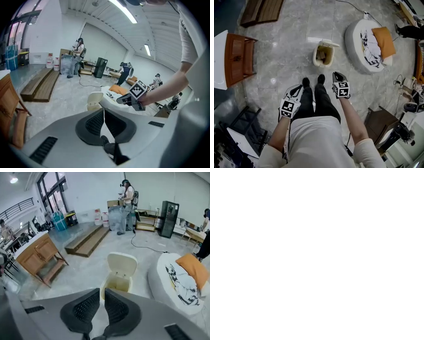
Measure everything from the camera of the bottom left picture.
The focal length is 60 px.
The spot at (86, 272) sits 1.04 metres from the camera.
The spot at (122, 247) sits 1.40 metres from the camera.
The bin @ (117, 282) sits 0.52 metres from the camera.
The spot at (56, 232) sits 2.60 metres from the camera.
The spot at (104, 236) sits 1.88 metres from the camera.
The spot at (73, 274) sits 1.03 metres from the camera.
